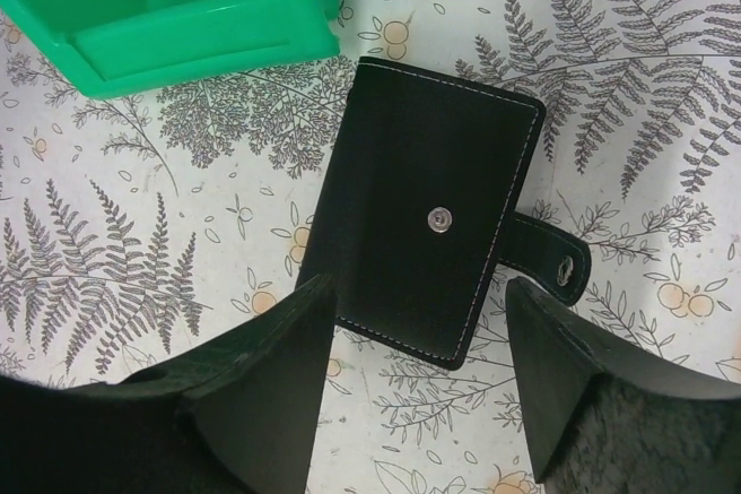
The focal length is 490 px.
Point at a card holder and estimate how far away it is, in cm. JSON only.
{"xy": [419, 225], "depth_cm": 18.3}
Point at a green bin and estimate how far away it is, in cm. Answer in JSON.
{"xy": [147, 19], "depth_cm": 18.4}
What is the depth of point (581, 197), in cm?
18.6
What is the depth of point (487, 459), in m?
0.197
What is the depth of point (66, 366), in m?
0.255
